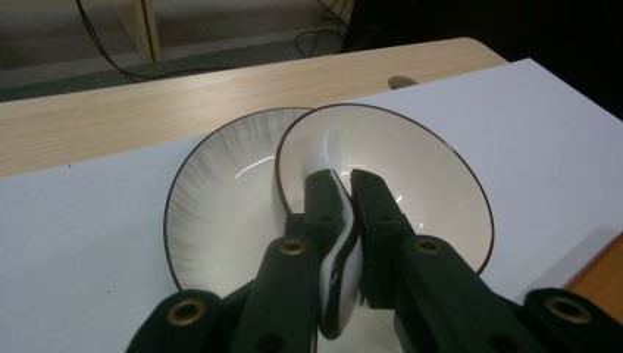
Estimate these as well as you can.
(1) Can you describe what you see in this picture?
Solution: Dark gripper jaws hold a white object with a dark stripe above two pale, brown-rimmed dishes on a white surface laid over a light wooden table.
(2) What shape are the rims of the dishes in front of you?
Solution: Round
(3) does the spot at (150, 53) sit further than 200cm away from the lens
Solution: No
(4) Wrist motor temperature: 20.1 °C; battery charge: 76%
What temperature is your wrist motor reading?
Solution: 20.1 °C
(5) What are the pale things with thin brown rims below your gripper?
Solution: Dishes, such as a plate and a bowl
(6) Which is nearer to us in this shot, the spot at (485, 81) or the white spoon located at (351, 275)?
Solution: white spoon located at (351, 275)
